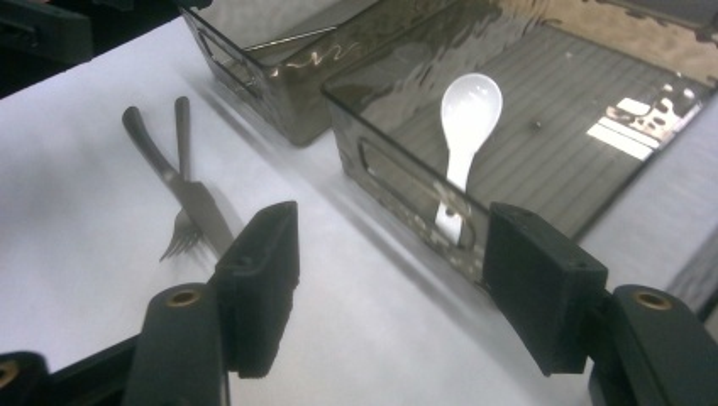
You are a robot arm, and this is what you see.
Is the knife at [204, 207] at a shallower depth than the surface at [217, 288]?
Nope
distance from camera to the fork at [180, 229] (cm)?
26 centimetres, roughly.
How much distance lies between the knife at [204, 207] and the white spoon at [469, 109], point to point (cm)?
Just about 20 centimetres.
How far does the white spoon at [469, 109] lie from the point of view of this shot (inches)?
That's 10 inches.
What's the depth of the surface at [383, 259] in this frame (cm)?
Estimated at 23 centimetres.
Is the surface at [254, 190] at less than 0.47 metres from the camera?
Yep
